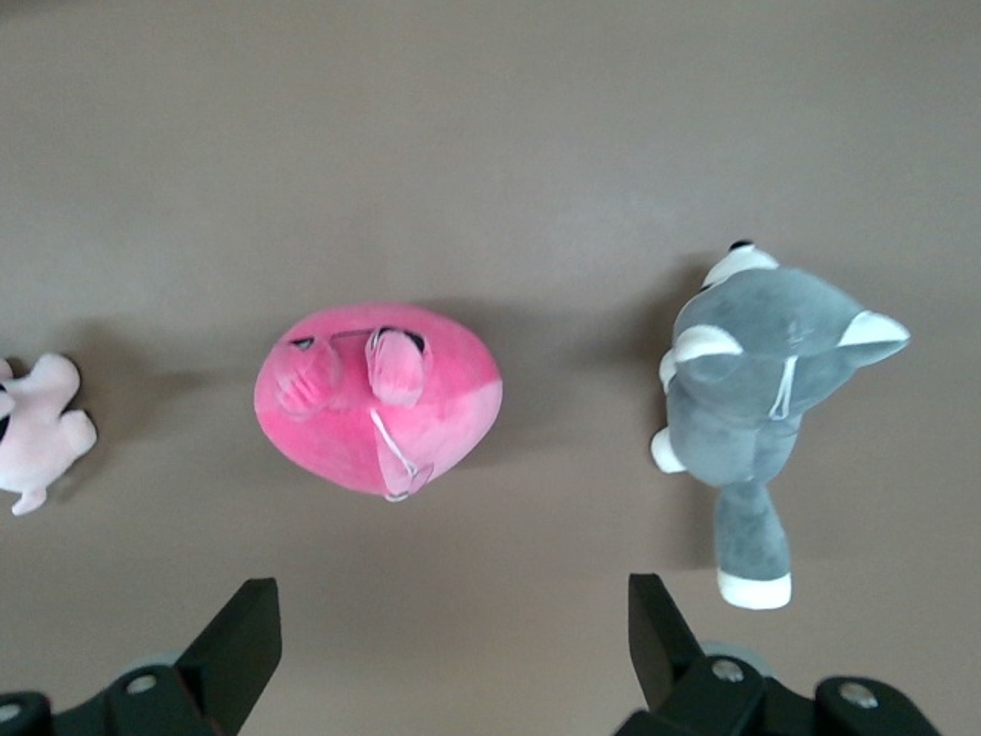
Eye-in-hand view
**Question:** What's the along-axis gap between the gripper tips and the pink toy at (x=376, y=394)? In m, please.
**Answer:** 0.207 meters

**Question:** How far do you have to raise or lower the gripper, in its own frame, to point straight at the pink toy at (x=376, y=394)? In m, please.
**Answer:** Up by 0.021 meters

**Question:** Lateral shift needed to align the end effector with the pink toy at (x=376, y=394)? In m, please.
**Answer:** Left by 0.060 meters

